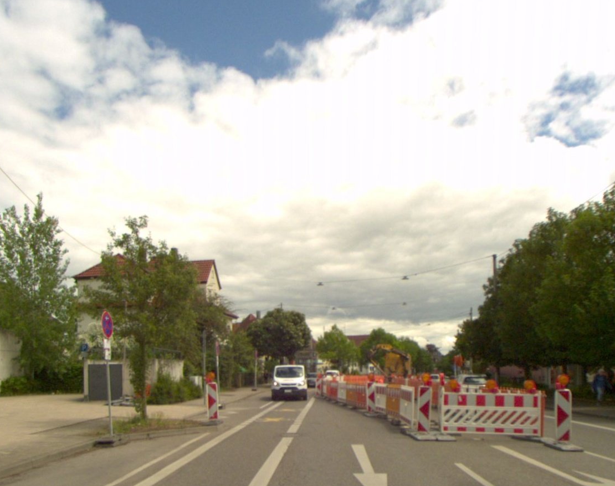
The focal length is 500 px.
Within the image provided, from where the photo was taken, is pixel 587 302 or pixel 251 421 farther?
pixel 587 302

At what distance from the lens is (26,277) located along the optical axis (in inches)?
1055

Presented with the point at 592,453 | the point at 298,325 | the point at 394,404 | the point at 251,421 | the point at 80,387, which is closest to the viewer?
the point at 592,453

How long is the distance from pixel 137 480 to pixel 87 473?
1280 mm

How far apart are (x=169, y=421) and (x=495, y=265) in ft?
99.8

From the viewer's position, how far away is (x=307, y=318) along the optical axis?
4822 centimetres

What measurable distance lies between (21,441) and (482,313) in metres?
31.3

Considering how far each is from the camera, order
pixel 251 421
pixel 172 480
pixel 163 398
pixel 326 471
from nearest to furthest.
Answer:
pixel 172 480
pixel 326 471
pixel 251 421
pixel 163 398

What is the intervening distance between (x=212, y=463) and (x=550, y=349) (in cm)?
2348

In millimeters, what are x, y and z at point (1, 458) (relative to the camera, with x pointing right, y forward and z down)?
(-5716, 8591, 3907)

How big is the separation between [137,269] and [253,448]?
600cm

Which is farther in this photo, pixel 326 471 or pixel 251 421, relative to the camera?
pixel 251 421

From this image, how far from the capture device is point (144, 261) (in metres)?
13.8

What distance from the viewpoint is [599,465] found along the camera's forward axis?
871 cm

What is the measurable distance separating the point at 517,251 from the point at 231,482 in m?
33.5

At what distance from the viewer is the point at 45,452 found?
924cm

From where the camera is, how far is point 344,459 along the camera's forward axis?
899 cm

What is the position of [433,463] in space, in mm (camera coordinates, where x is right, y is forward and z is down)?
(2324, 8627, 3983)

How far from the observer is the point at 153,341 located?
41.8ft

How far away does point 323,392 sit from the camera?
30.9 meters

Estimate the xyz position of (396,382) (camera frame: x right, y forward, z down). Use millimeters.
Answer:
(7641, 41860, 11765)

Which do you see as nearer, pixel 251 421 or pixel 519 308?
pixel 251 421

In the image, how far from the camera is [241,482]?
6.95 metres
